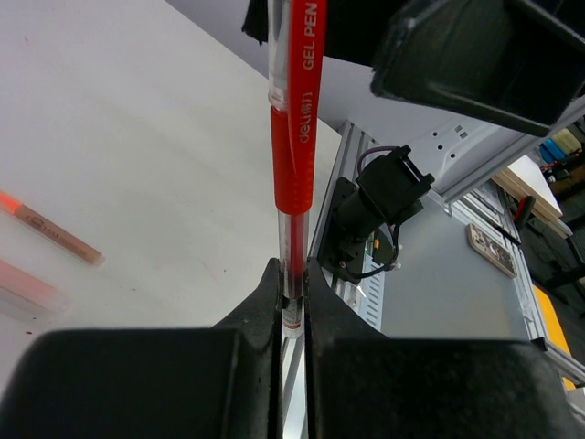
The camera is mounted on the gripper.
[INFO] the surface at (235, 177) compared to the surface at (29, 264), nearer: surface at (29, 264)
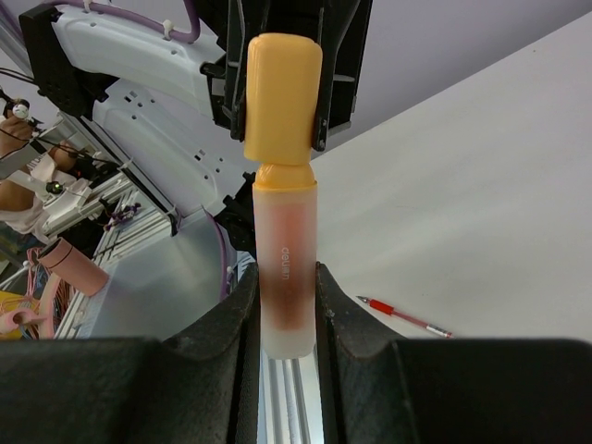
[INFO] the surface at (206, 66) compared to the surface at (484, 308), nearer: surface at (206, 66)
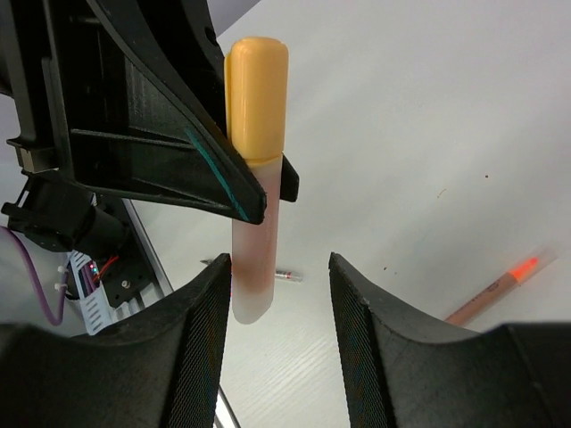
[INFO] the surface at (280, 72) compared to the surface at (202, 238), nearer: surface at (280, 72)
